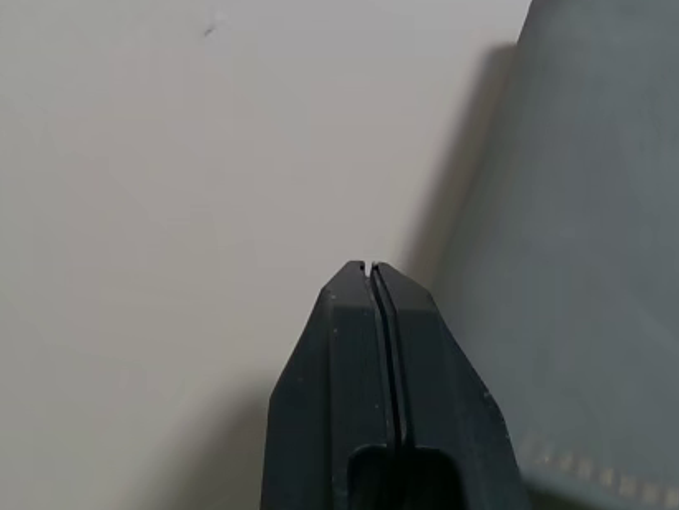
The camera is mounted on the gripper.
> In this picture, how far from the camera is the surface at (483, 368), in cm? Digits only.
11.3
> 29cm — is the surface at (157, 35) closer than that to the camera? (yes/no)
yes
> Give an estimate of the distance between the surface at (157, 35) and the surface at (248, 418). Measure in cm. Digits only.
14.5
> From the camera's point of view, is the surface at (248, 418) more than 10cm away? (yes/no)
yes
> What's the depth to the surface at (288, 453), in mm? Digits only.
83
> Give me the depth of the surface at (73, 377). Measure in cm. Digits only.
14.3
